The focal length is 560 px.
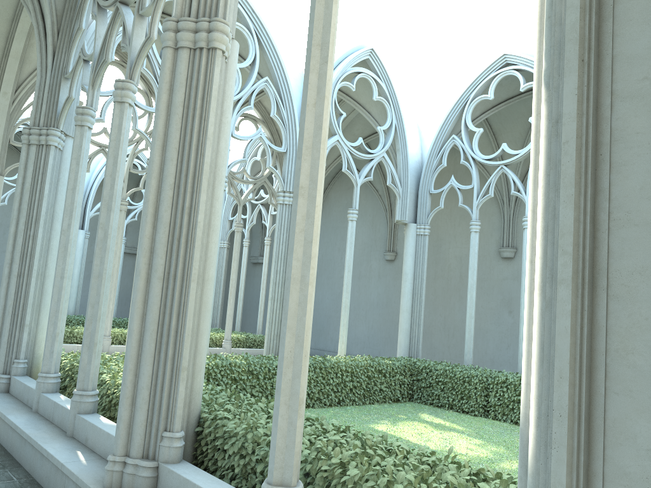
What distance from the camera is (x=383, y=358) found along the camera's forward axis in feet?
38.9

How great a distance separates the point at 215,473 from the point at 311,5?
342 cm

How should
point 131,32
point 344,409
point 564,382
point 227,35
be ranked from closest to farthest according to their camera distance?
point 564,382 < point 227,35 < point 131,32 < point 344,409

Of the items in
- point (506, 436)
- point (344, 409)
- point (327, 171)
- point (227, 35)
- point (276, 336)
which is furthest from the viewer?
point (327, 171)

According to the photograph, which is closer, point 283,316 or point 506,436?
point 283,316

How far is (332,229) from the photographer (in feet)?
73.8

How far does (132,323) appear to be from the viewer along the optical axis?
434 centimetres

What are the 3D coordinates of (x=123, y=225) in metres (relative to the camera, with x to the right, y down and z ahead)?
(-4.89, -0.44, 13.66)

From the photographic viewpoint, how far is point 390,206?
1995cm

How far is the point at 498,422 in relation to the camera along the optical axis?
1001cm

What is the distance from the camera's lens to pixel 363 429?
8524 millimetres

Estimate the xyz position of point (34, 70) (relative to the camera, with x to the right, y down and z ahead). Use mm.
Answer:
(-6186, -3676, 11964)

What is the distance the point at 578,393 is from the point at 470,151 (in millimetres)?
11642

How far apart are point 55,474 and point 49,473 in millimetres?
180

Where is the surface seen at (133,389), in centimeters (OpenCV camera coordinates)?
(-147, 111, 429)

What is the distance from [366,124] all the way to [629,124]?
15.5 m

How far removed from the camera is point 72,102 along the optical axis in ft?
26.2

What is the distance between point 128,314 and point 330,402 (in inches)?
732

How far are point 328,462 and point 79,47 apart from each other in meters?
7.45

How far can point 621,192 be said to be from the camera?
1770 mm

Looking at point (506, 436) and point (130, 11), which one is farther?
point (506, 436)

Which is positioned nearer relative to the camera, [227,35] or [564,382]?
[564,382]

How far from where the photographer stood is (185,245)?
4389 millimetres
